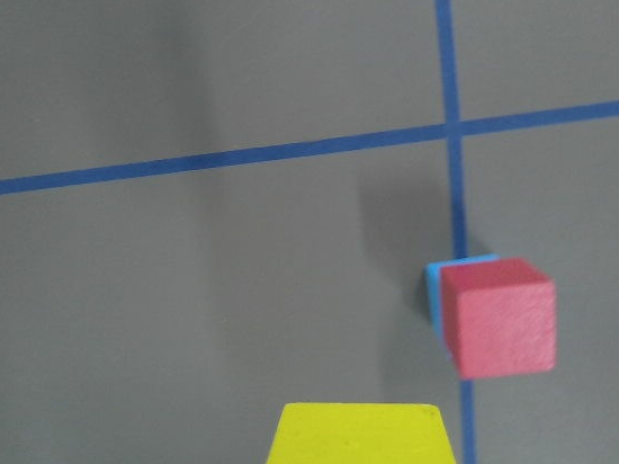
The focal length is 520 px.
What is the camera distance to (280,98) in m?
0.327

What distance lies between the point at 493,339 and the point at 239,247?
0.168 m

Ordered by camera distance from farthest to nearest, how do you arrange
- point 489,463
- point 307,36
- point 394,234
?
point 489,463 → point 394,234 → point 307,36

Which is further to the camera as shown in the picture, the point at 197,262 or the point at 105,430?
the point at 105,430

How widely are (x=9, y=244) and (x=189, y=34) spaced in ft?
0.602

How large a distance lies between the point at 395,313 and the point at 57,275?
0.752ft

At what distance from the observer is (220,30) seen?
12.58 inches

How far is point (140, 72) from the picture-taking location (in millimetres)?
326

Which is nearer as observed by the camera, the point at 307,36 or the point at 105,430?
the point at 307,36

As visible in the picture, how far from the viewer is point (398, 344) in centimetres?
36.0

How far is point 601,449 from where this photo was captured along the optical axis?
0.374 meters

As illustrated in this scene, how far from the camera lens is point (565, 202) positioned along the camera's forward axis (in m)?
0.337

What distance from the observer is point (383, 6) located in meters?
0.314

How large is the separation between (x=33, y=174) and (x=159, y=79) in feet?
0.341

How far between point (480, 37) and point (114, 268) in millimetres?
278

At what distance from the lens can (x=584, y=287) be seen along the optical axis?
34.9 cm

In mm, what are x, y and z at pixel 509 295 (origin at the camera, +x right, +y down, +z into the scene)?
(106, 34, 275)

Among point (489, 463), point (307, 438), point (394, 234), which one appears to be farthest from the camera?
point (489, 463)

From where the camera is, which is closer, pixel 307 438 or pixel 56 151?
pixel 307 438

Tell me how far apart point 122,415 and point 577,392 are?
323mm

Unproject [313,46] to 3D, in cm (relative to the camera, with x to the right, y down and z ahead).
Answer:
(0.2, -11.4, 32.0)

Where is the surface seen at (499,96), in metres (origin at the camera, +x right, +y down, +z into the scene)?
(0.119, -0.085, 0.324)

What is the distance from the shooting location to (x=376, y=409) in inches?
6.12
